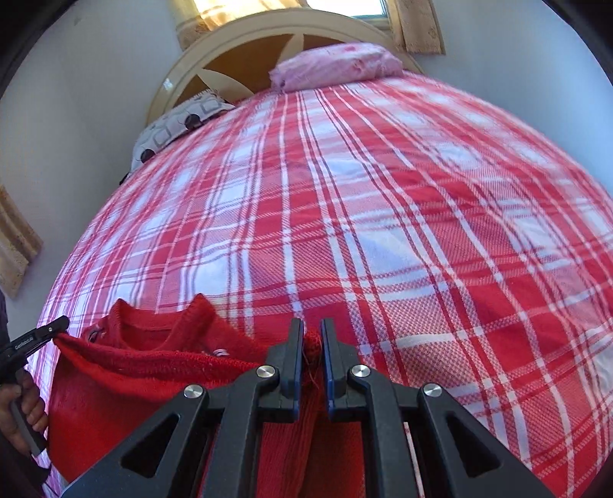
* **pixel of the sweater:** (134, 367)
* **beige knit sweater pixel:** Not in frame.
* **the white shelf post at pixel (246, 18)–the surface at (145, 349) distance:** Not in frame.
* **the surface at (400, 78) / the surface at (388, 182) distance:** 85.6 centimetres.
